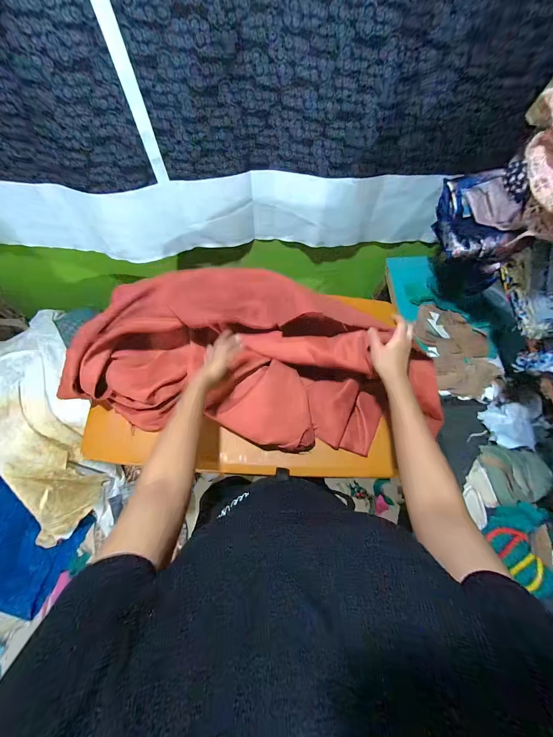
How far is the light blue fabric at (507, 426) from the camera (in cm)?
71.4
